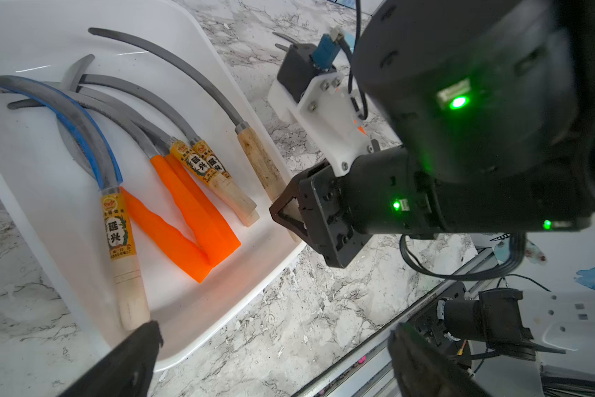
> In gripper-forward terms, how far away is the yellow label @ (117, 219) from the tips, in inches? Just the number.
5.7
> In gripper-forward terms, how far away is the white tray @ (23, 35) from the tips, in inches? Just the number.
9.1
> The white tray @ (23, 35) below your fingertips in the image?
no
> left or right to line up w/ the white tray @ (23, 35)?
left
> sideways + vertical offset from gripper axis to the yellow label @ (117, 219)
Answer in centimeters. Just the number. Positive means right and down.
[-15.8, 4.0]
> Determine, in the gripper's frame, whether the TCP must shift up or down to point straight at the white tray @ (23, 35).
up
